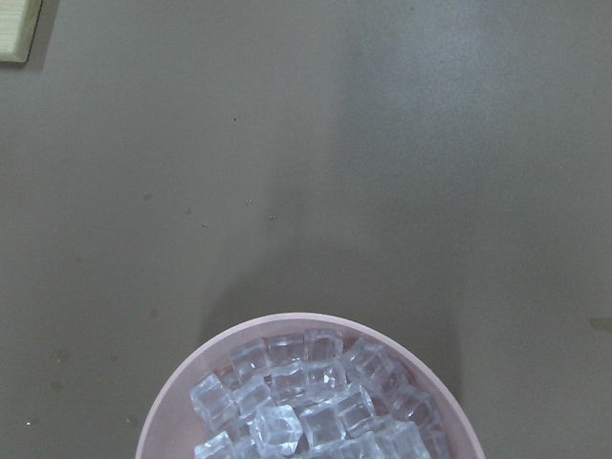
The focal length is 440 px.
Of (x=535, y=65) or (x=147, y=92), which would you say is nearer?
(x=535, y=65)

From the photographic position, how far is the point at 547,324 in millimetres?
315

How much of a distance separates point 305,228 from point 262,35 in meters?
0.18

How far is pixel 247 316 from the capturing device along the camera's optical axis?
36.0 centimetres

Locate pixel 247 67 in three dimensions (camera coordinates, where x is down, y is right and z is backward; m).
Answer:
(-0.142, -0.053, -0.389)

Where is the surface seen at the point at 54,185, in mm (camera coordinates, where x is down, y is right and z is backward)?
(-40, -237, -413)

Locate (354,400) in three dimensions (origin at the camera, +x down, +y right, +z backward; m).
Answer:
(0.109, 0.030, -0.279)

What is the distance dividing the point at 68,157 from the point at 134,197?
0.08 metres

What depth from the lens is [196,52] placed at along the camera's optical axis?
1.317 ft

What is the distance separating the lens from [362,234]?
0.35 meters

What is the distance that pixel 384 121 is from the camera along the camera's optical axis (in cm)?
35.8

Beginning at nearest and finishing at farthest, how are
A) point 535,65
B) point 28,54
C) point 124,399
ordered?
point 535,65
point 124,399
point 28,54

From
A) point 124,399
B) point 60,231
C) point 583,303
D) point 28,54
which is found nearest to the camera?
point 583,303

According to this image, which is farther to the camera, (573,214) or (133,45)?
(133,45)

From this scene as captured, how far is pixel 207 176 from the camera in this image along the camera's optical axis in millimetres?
383

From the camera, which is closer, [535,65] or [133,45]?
[535,65]

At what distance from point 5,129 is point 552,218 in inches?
19.57

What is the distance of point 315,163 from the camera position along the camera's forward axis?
36.5cm

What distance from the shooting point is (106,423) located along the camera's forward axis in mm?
372

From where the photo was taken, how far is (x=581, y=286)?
0.31 metres

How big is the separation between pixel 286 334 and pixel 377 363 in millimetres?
63

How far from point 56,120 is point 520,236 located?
0.42 m

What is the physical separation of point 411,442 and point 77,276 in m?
0.31
